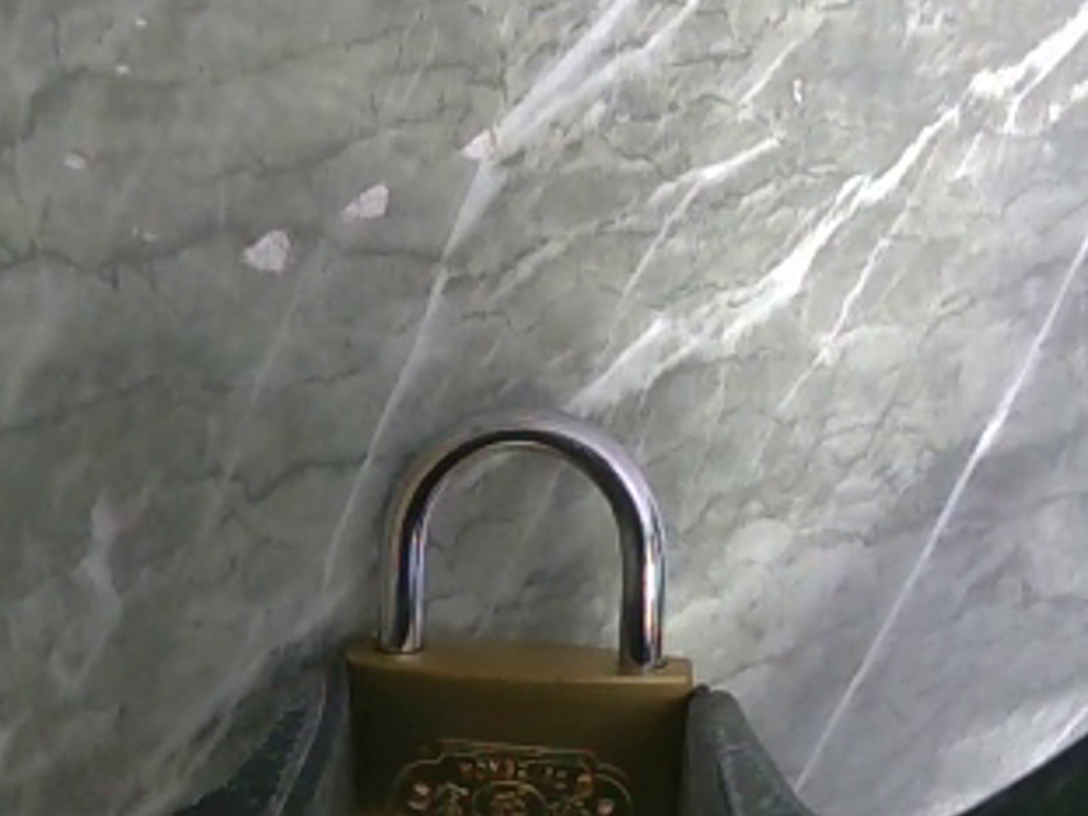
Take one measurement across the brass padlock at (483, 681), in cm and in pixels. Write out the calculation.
Physical size ≈ 3.6 cm
Opposite edges: (351, 681), (690, 681)
Size in pixels = 690 - 351 = 339 px
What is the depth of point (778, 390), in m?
0.178
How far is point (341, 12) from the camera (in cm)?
12.0
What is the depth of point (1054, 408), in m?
0.222
